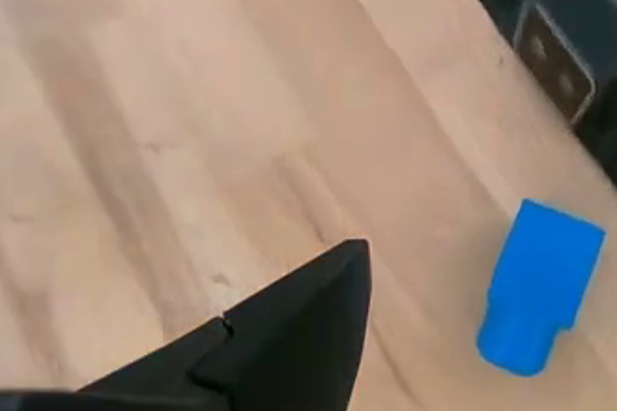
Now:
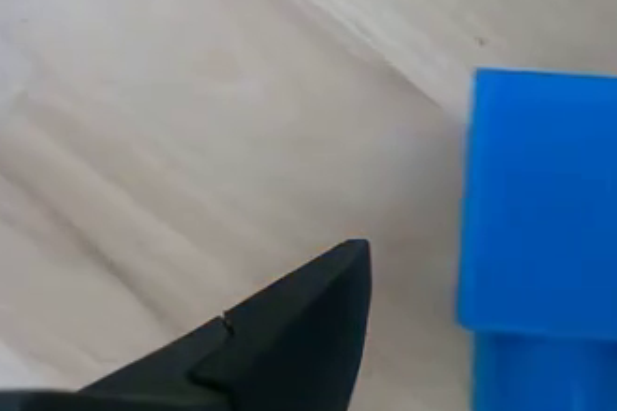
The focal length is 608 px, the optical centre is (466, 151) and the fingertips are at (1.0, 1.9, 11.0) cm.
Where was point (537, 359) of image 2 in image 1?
[513, 322]
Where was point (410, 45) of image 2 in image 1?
[494, 178]
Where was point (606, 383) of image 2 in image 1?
[541, 343]
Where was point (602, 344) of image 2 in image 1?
[544, 324]
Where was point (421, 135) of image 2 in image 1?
[487, 220]
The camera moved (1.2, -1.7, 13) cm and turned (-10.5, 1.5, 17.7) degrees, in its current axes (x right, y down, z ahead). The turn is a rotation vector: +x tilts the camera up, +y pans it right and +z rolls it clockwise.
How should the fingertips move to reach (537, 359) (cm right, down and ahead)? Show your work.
Same point in image 1: (513, 322)
Lens distortion: small
Without the rotation = (513, 322) rotated by (10.5, -1.5, -17.7) degrees = (527, 189)
Parallax in y = 189 − 359 = -170 px
Pixels from centre = 189 − 151 = 38 px
Depth = (focal length × move down − pixels from centre × move ahead) / parallax = (608 × (-1.7) − 38 × 13) / (-170) = (-1033.6 − 494) / (-170) = -1527.6 / (-170) = 9.0 cm
Right of the camera = (x − centre x) × depth / focal length = (537 − 466) × 9.0 / 608 = 1.1 cm
Down from the camera = (y − centre y) × depth / focal length = (359 − 151) × 9.0 / 608 = 3.1 cm
Offset = (right, down, depth) − fingertips = (1.1, 3.1, 9.0) − (1.0, 1.9, 11.0) = (0.1, 1.2, -2.0) cm
Between the fingers? yes
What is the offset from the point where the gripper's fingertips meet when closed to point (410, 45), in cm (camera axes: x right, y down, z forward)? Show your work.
Same point in image 1: (494, 178)
Lens distortion: small
Without the rotation = (494, 178) rotated by (10.5, -1.5, -17.7) degrees = (468, 60)
Parallax in x = 468 − 410 = 58 px
Pixels from centre = 468 − 466 = 2 px
Depth = (focal length × move right − pixels from centre × move ahead) / parallax = (608 × 1.2 − 2 × 13) / 58 = (729.6 − 26) / 58 = 703.6 / 58 = 12.1 cm
Right of the camera = (x − centre x) × depth / focal length = (410 − 466) × 12.1 / 608 = -1.1 cm
Down from the camera = (y − centre y) × depth / focal length = (45 − 151) × 12.1 / 608 = -2.1 cm
Offset = (right, down, depth) − fingertips = (-1.1, -2.1, 12.1) − (1.0, 1.9, 11.0) = (-2.1, -4.0, 1.1) cm
Between the fingers? no
